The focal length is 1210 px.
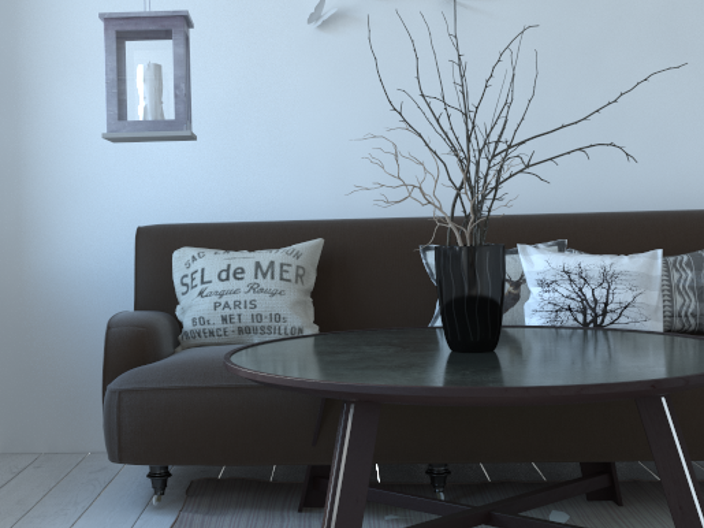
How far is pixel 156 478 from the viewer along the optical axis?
3575 mm

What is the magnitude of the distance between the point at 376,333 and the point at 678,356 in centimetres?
97

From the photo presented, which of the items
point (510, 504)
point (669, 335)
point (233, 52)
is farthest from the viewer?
point (233, 52)

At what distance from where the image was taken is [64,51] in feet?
14.4

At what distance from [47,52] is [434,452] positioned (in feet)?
6.86

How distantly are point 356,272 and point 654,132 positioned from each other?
120 cm

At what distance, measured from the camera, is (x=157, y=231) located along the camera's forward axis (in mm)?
4190

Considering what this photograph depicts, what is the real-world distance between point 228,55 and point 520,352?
6.01 feet

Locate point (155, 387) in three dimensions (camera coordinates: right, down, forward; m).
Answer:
(-0.57, 0.36, 3.49)

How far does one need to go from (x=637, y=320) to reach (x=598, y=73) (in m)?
1.03

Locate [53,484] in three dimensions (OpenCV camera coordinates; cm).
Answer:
(-97, 72, 392)

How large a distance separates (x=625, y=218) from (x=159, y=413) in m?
1.75

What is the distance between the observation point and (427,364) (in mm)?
2897

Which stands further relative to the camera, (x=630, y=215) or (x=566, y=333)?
(x=630, y=215)

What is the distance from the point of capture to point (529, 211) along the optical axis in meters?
4.42

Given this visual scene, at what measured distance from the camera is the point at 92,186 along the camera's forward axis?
4404 mm

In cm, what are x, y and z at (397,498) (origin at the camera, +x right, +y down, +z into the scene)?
(12, 63, 333)

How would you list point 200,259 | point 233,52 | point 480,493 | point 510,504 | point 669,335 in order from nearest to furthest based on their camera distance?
point 510,504 → point 669,335 → point 480,493 → point 200,259 → point 233,52

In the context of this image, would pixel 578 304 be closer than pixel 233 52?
Yes

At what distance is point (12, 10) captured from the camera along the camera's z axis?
14.3ft

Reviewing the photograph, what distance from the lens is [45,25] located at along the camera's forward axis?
172 inches

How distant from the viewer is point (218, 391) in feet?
11.4

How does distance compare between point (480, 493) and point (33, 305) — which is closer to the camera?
point (480, 493)
